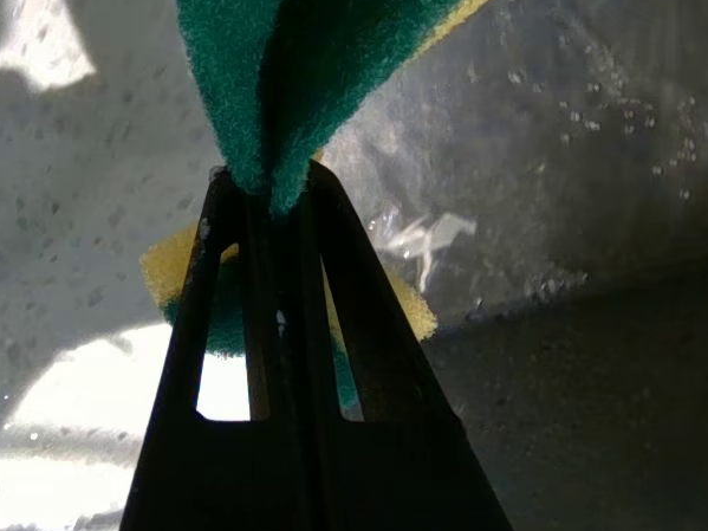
Which is nearest the camera out of pixel column 352, row 460 and pixel column 616, row 83? Pixel column 352, row 460 is the nearer one.
I'd like to know the distance between pixel column 38, row 211 and pixel column 616, row 83. Round it. approx 43 centimeters
What distance is pixel column 571, row 125 from the camera at? Round it. That's 51 centimeters.
